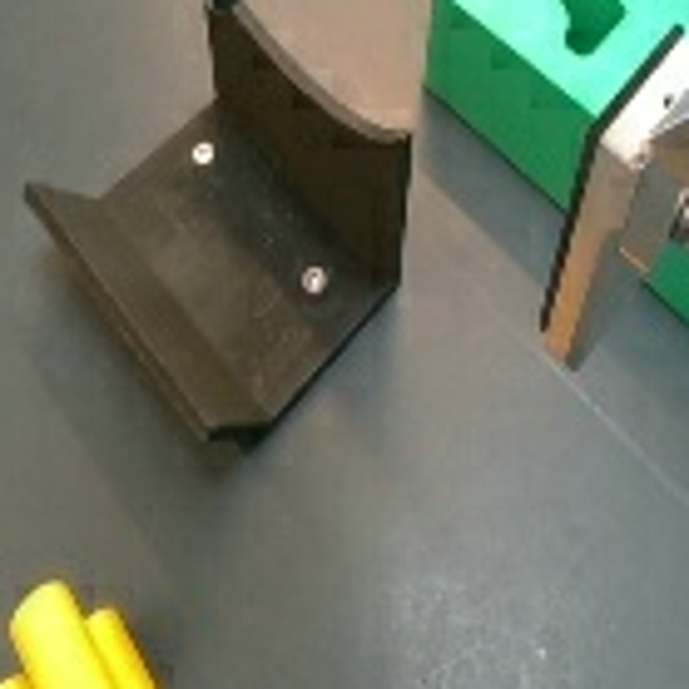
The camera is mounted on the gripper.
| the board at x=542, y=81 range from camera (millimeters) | 332 |
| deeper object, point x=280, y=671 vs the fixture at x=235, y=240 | fixture at x=235, y=240 |
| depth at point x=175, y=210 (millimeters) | 350 |
